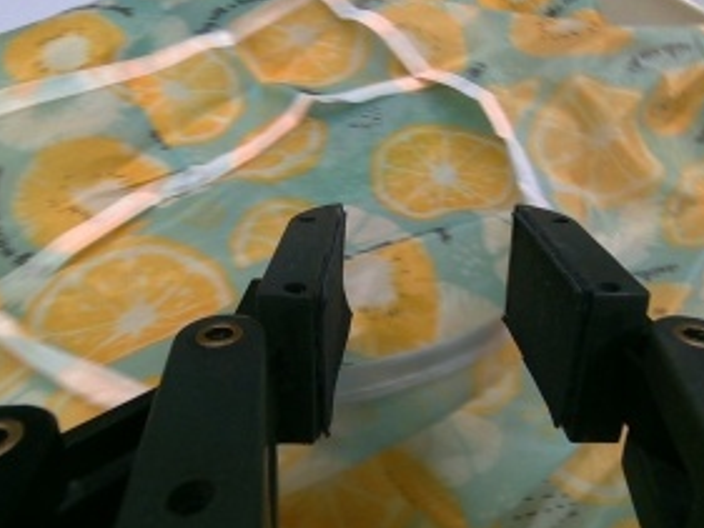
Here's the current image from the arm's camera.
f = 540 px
### So how far away from us is the surface at (632, 206) in this picture?
7.0 in

### So how far away from us is the surface at (241, 344) in this picture?
2.9 in

### So how far away from us is the surface at (66, 61) in this picture?
9.1 in

### So how far away from us is the surface at (625, 381) in this picture?
3.1 in

### So how far away from us is the surface at (464, 396) in this picture?
5.9 in

